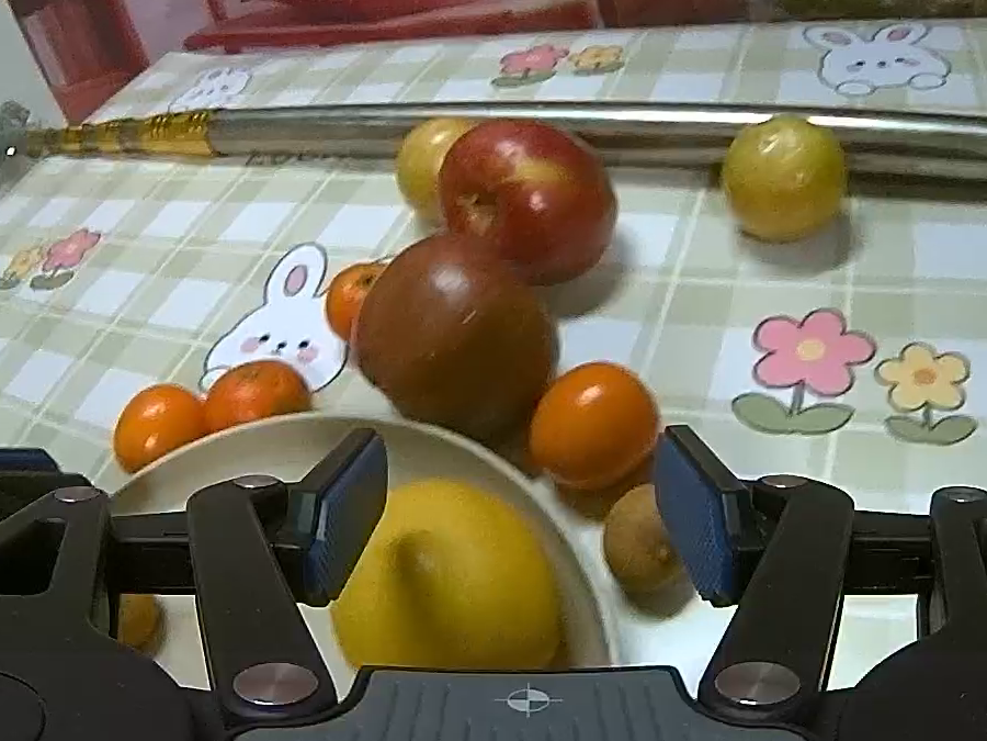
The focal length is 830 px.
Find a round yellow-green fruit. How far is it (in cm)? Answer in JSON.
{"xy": [784, 175], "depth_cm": 29.4}
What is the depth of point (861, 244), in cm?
30.6
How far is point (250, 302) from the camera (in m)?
0.380
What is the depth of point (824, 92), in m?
0.397
